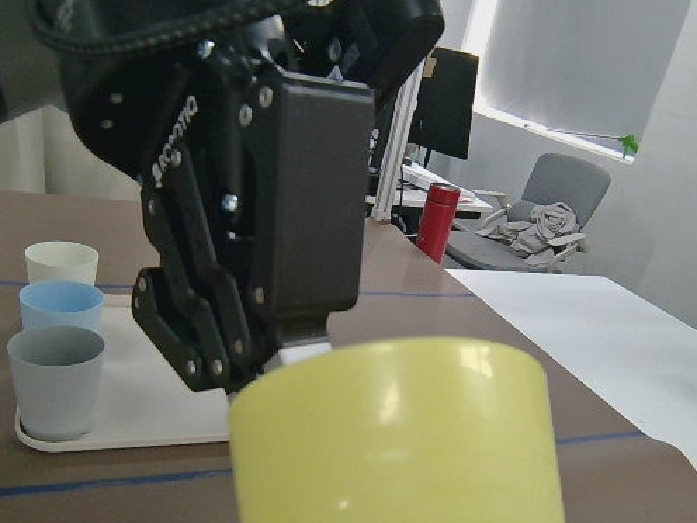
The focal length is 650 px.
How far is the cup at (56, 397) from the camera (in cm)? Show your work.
Actual size: about 10.1 cm
Endpoints: (56, 326), (56, 440)
Size in pixels = 440 - 326 = 114 px
Distance = focal length * actual size / size in pixels = 650 * 10.1 / 114 = 57.6 cm
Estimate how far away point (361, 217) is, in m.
0.209
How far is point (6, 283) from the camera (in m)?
0.830
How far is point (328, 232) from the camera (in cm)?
20.5
